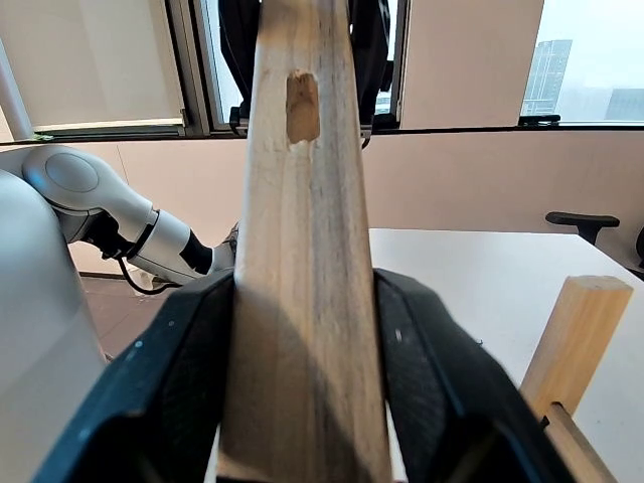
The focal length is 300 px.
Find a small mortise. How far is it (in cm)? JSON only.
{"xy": [300, 106], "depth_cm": 11.5}
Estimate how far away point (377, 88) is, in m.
0.159
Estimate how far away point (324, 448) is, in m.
0.071
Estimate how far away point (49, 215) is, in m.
0.273
